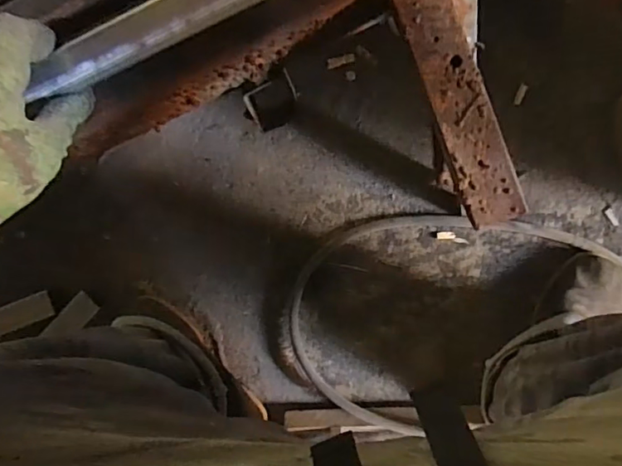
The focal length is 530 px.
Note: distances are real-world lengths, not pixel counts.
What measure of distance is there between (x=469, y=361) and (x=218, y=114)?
1.659ft

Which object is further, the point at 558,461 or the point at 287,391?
the point at 287,391

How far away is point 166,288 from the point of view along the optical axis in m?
0.798

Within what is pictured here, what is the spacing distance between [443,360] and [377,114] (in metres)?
0.360

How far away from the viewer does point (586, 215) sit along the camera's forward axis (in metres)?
0.707

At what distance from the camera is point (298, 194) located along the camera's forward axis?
77.9 cm

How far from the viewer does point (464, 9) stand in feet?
1.311

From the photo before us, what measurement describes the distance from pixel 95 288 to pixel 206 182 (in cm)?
22.7

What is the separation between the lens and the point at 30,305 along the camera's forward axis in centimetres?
76.4

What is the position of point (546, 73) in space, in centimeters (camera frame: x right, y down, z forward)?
(31.1, -20.9, 70.9)

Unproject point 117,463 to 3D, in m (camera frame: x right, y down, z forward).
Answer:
(-0.124, 0.147, 0.328)

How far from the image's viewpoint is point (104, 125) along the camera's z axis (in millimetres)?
471

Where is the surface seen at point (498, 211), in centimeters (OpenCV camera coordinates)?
(13.6, -1.5, 38.3)

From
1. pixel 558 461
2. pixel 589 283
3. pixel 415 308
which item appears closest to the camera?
pixel 558 461

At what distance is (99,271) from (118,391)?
1.413 feet

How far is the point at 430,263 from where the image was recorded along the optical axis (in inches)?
29.38

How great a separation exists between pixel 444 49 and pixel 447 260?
16.15 inches

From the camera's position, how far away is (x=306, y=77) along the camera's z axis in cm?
77.2

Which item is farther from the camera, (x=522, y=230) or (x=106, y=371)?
(x=522, y=230)

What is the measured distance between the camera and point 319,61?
770 millimetres

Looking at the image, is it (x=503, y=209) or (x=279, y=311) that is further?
(x=279, y=311)

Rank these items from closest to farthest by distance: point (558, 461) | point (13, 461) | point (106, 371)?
point (13, 461)
point (558, 461)
point (106, 371)
